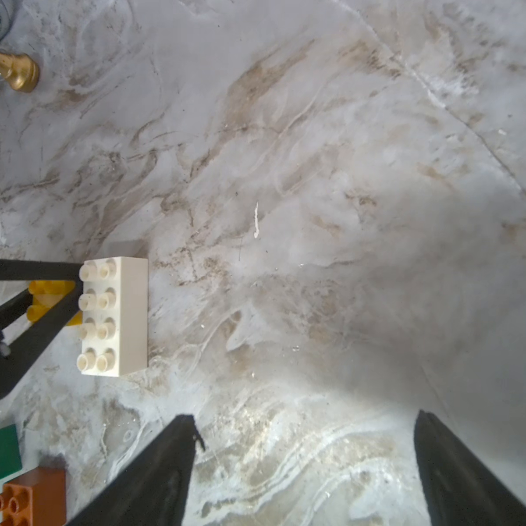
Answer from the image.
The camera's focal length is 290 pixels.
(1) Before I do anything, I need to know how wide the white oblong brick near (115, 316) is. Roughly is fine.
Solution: ~4 cm.
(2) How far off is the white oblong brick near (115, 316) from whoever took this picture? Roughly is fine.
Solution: ~17 cm.
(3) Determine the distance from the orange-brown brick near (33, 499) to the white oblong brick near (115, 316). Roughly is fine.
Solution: ~13 cm.
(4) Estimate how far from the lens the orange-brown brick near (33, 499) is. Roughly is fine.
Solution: ~19 cm.
